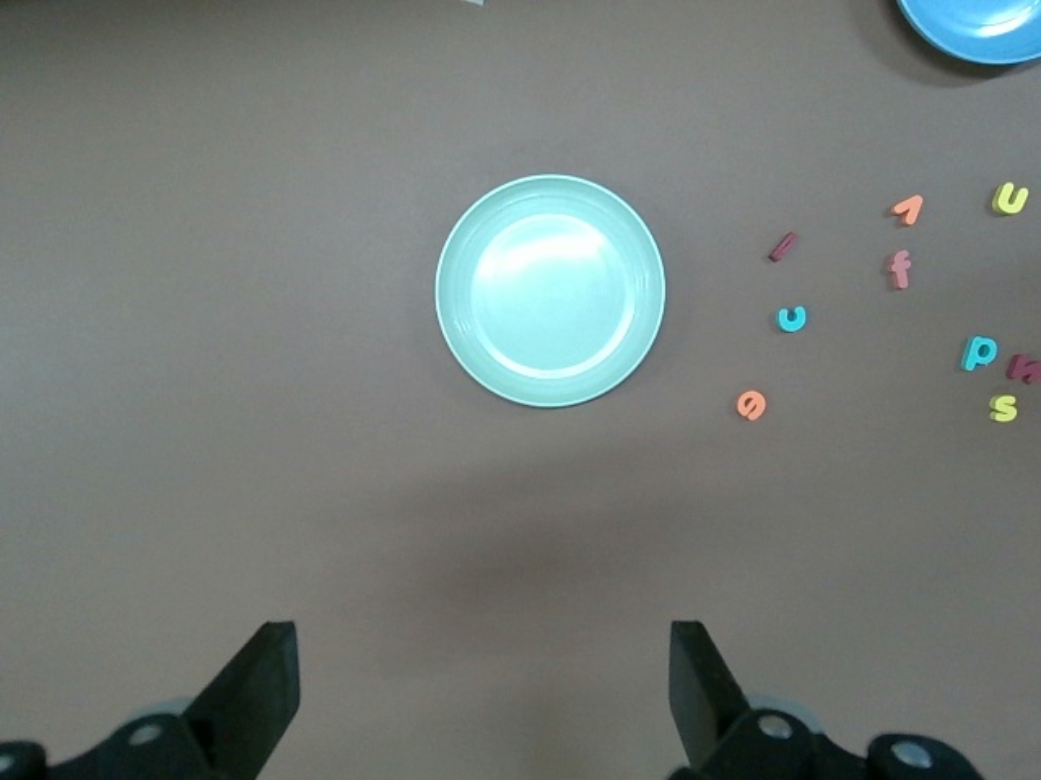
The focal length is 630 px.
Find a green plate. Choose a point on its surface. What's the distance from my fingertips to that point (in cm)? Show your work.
Where the fingertips would meet: pixel (486, 635), depth ~ 16.4 cm
Green plate: pixel (550, 275), depth ~ 55.7 cm
Ahead = object depth - fingertip depth = 55.7 - 16.4 = 39.3 cm
Right of the fingertips ~ 3.2 cm
Down from the fingertips ~ -17.0 cm
Total distance = sqrt(ahead**2 + right**2 + down**2) = sqrt(39.3**2 + 3.2**2 + (-17.0)**2) = 42.9 cm
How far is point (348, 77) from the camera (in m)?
0.54
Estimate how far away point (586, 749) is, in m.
0.62
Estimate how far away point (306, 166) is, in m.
0.55
